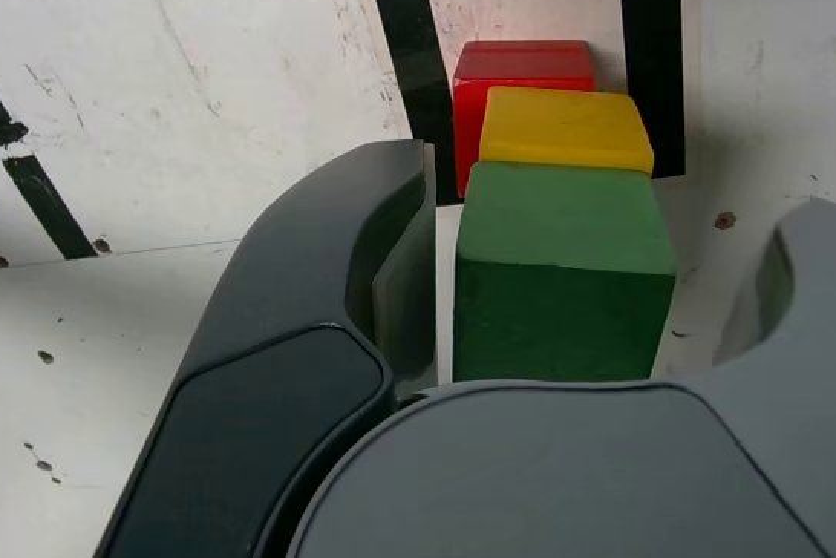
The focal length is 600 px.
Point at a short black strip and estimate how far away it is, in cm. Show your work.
Pixel: (28, 175)
Endpoints: (17, 157), (79, 256)
Size in the image = √((79 - 17)² + (256 - 157)²) = 117 px
Physical size ≈ 5.4 cm
Depth = focal length × physical size / size in the image = 600 × 5.4 / 117 = 27.7 cm
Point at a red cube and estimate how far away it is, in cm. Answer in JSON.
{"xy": [548, 65], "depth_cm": 18.0}
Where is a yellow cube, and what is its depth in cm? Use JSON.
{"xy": [535, 126], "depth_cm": 14.5}
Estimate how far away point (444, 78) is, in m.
0.215
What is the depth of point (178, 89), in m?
0.235
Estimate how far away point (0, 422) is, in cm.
39.0
